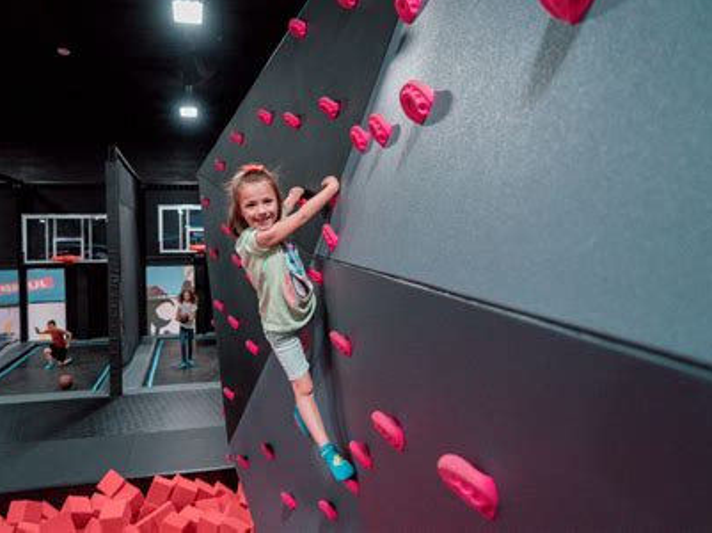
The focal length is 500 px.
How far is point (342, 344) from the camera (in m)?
0.986
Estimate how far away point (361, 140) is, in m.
0.975
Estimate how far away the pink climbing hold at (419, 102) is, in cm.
73.5
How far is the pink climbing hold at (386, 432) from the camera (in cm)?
79.5
